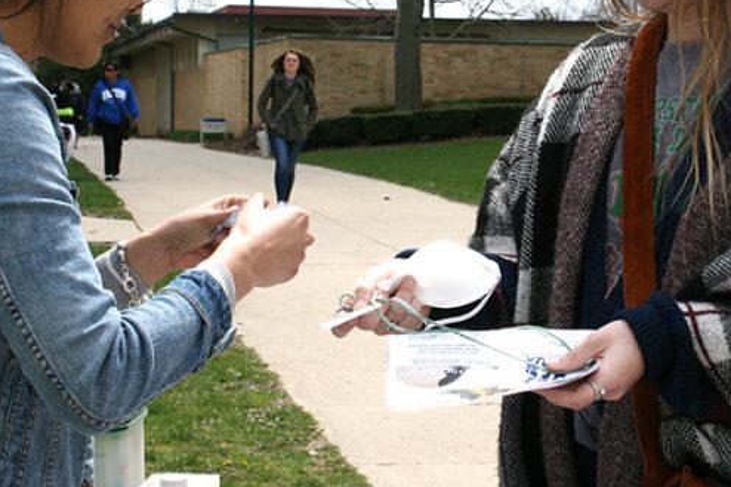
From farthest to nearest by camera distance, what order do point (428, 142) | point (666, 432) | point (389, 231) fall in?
point (428, 142) → point (389, 231) → point (666, 432)

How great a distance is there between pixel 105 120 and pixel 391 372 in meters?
18.7

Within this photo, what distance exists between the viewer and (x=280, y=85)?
599 inches

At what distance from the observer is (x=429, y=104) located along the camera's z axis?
33.7m

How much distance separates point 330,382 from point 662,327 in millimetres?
5030

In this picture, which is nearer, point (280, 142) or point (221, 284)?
point (221, 284)

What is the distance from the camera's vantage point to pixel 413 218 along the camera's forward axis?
14081 millimetres

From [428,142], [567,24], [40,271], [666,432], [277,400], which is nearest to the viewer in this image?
[40,271]

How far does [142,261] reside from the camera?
2.28 meters

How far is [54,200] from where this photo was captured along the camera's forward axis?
161cm

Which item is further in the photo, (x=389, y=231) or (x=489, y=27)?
(x=489, y=27)

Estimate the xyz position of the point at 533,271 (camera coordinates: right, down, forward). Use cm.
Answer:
(30, 5, 234)

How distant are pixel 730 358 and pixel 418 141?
1081 inches

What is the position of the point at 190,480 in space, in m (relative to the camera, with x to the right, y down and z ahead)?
(-0.36, 0.49, 2.79)

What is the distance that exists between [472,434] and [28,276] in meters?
4.53

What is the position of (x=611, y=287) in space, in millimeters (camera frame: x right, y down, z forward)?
(406, 73, 2177)

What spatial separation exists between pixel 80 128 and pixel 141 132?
362 inches

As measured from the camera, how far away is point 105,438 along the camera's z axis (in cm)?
307

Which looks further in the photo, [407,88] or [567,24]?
[567,24]

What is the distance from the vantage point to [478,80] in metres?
34.4

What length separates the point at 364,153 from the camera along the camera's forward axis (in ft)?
88.7

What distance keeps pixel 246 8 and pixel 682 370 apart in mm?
45698

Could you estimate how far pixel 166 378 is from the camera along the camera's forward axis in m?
1.72
